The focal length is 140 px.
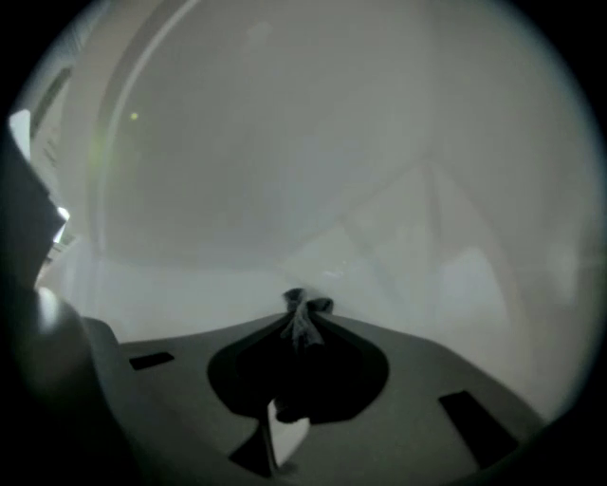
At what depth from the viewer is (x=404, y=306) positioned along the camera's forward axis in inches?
3.64

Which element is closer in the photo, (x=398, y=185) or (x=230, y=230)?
(x=398, y=185)

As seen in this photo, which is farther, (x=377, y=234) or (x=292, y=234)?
(x=292, y=234)

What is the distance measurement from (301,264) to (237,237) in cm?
8.2

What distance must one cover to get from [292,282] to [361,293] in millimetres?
68

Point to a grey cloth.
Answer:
(301,323)

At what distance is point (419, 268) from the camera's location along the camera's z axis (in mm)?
92

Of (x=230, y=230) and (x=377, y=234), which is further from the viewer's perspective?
(x=230, y=230)

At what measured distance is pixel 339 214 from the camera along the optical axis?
0.133 m

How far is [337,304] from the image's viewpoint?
0.119m

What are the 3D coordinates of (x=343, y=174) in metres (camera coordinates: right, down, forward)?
(0.039, -0.068, 0.131)

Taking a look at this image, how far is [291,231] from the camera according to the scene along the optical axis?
0.496ft

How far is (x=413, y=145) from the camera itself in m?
0.101

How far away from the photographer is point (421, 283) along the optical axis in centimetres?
8.9

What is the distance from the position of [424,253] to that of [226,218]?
0.641ft

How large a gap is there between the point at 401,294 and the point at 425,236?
0.162ft

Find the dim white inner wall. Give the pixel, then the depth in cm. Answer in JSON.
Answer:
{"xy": [379, 189], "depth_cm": 11.7}

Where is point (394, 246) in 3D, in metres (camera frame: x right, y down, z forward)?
(0.073, 0.003, 0.105)

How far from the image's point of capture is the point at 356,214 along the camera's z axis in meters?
0.125
